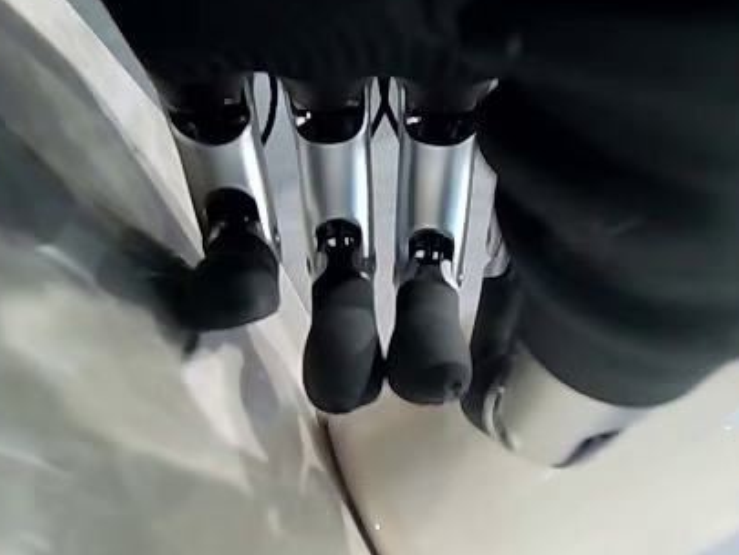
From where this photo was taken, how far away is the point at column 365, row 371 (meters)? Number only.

0.123

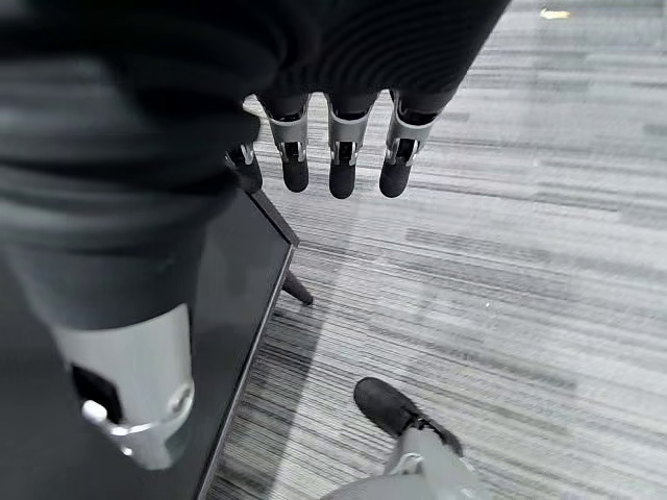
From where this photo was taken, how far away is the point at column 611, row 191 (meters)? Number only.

0.607

